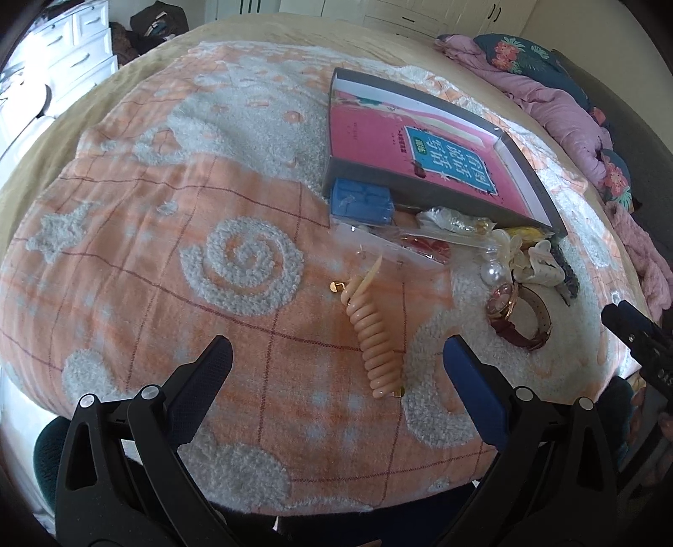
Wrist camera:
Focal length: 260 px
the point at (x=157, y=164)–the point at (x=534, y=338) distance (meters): 0.358
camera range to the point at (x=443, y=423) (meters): 0.133
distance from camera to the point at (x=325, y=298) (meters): 0.152
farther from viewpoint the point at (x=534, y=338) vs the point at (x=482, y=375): point at (x=534, y=338)
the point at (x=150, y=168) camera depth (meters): 0.172
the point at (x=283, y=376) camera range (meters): 0.126
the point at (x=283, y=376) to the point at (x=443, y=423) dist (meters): 0.104
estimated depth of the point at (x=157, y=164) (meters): 0.176
